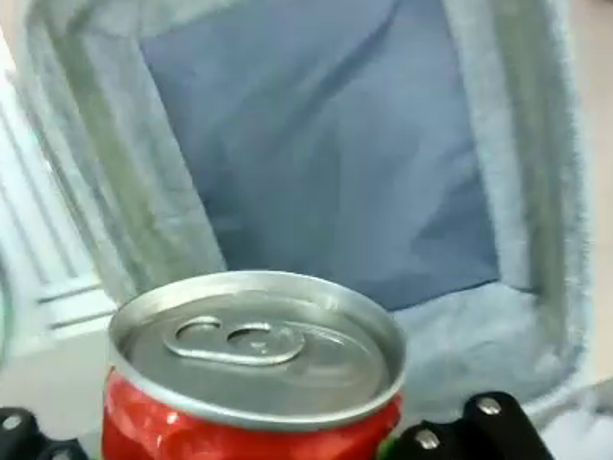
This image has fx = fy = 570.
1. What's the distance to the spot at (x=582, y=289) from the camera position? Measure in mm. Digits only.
272
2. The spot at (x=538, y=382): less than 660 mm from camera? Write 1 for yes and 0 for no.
1
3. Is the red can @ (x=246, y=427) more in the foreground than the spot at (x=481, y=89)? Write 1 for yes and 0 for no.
1
